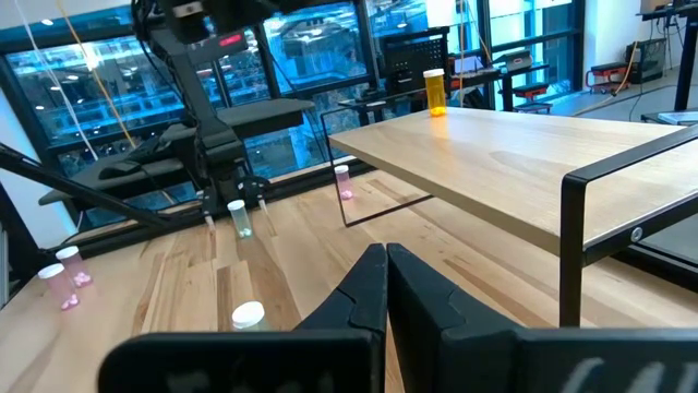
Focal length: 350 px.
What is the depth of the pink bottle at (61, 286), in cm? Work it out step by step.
True size ~ 6.4 cm
Endpoints: (47, 266), (74, 305)
Size in pixels = sqrt((74 - 47)**2 + (305 - 266)**2) = 47 px
Distance = focal length * true size / size in pixels = 350 * 6.4 / 47 = 47.7 cm
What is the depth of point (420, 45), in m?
2.310
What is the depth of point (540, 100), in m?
3.945
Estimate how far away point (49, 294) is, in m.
0.532
